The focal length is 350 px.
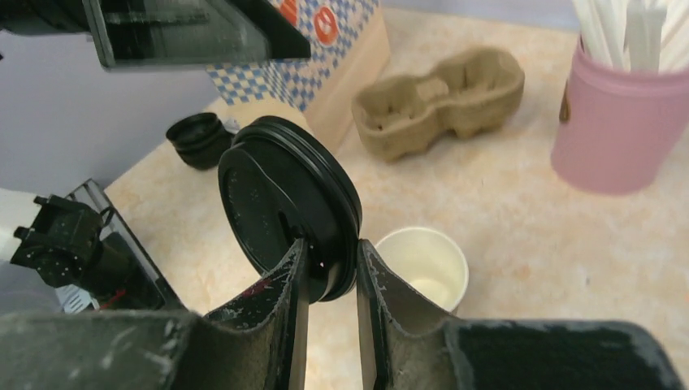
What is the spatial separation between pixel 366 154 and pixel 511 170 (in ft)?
0.656

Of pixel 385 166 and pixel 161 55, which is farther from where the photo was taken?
pixel 385 166

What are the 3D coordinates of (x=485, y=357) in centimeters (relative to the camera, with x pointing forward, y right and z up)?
(3.1, 1.3, -1.4)

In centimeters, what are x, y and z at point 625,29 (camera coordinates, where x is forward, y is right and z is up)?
(30.2, 24.4, 14.6)

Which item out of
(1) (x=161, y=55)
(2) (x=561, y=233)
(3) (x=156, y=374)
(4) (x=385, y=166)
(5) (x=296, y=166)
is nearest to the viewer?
(3) (x=156, y=374)

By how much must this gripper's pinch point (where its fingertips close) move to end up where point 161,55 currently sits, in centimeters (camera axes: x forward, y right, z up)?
(3.4, -9.2, 9.5)

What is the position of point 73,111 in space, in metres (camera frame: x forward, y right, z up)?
(0.638, -0.498, 0.157)

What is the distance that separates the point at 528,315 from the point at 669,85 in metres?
0.228

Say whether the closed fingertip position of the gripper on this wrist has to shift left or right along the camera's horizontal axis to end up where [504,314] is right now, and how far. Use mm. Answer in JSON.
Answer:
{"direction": "right", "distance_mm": 162}

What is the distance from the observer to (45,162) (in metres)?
0.640

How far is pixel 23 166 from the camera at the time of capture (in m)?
0.621

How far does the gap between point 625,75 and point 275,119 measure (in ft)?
1.002

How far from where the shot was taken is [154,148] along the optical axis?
771mm

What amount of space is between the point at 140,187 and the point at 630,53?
0.721 metres

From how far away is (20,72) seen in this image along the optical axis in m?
0.565

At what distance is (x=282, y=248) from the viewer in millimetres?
157

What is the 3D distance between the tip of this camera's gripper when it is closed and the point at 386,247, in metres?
0.187

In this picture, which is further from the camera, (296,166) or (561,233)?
(561,233)

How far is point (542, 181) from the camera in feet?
1.376

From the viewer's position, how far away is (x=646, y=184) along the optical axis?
374 millimetres

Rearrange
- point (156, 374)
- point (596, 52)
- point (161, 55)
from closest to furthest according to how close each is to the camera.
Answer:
point (156, 374)
point (161, 55)
point (596, 52)

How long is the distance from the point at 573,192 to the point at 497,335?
1.458 ft

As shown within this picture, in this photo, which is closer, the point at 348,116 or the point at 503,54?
the point at 503,54

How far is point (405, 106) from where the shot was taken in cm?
49.2

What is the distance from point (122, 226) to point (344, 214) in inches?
22.79

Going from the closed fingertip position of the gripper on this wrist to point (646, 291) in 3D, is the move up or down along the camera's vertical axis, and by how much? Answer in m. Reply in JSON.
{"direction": "down", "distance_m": 0.066}

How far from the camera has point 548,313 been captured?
33.4 centimetres
